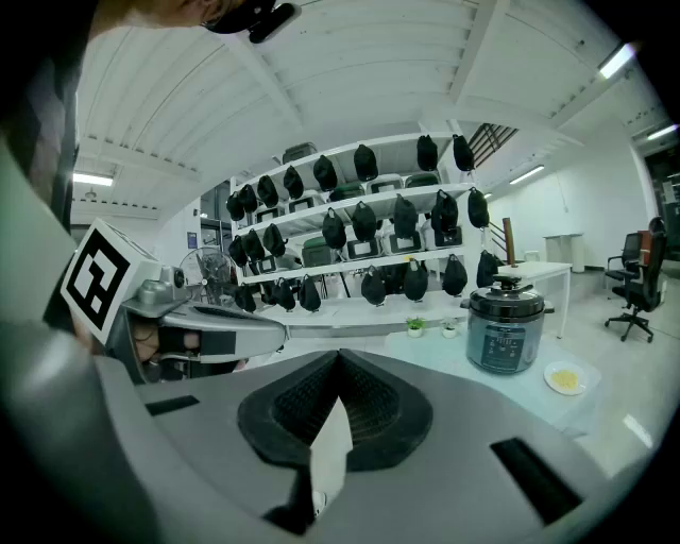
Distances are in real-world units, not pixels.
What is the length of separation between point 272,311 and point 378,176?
149.7 centimetres

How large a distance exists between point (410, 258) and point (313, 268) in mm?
654

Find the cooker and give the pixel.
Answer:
[506,324]

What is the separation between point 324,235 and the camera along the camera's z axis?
3.260 feet

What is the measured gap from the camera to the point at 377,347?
4.742ft

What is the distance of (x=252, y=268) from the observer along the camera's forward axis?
1381mm

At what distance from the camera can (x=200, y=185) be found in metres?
2.06

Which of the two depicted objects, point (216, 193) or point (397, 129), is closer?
point (397, 129)

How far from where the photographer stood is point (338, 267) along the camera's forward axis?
3.540 feet

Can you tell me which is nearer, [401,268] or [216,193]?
[401,268]

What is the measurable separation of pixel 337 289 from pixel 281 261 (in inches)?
96.35

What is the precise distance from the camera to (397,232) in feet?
3.16

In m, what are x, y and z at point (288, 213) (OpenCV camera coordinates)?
(-0.433, -0.511, 1.320)

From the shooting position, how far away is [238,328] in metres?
0.12

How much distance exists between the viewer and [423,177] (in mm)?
1121

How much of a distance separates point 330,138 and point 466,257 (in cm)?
204.9

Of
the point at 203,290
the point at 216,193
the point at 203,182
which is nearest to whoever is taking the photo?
the point at 203,290

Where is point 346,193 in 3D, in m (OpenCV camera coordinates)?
(0.071, -0.630, 1.224)
